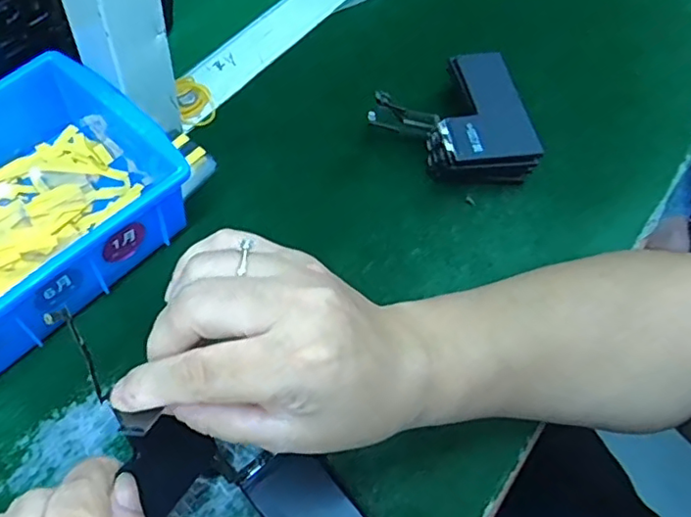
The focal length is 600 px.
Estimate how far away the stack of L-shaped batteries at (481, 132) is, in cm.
41.4
